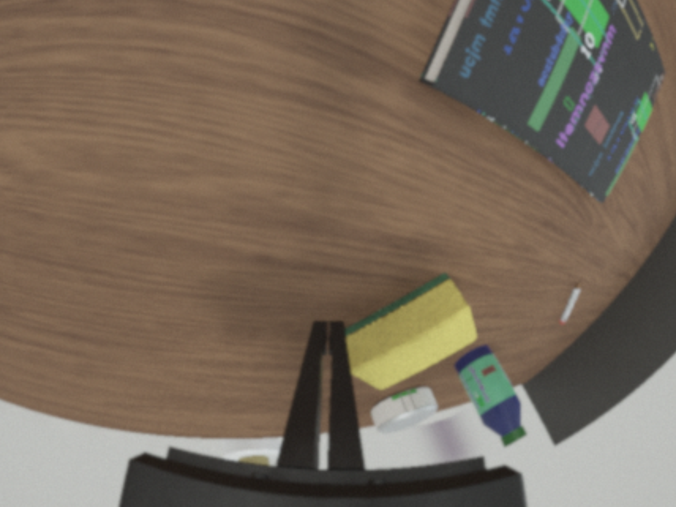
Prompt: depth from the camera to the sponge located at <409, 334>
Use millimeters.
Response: 182 mm

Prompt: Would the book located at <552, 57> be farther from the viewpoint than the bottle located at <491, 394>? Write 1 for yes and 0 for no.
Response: 0

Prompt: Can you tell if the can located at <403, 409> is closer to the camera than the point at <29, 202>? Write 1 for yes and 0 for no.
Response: 0

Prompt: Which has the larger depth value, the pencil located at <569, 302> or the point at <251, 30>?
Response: the pencil located at <569, 302>

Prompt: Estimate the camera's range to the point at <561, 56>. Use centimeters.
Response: 9.5 cm

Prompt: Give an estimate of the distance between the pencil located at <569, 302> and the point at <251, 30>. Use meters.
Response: 0.452 m

